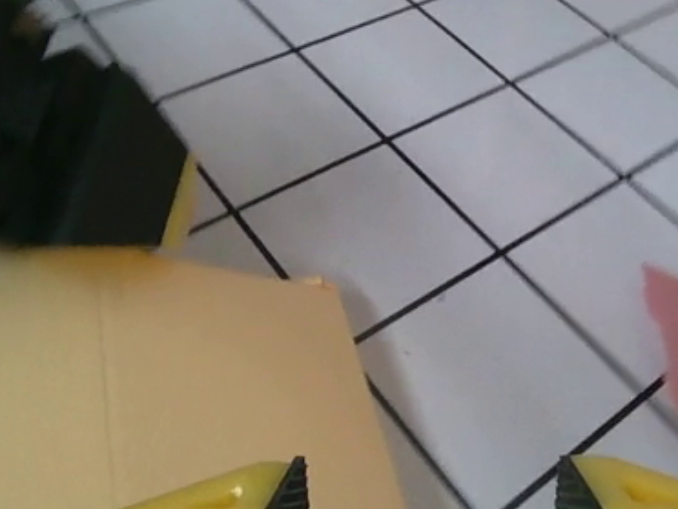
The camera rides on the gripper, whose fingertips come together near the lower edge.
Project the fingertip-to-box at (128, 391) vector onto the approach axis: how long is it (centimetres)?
10.3
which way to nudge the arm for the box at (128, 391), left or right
left
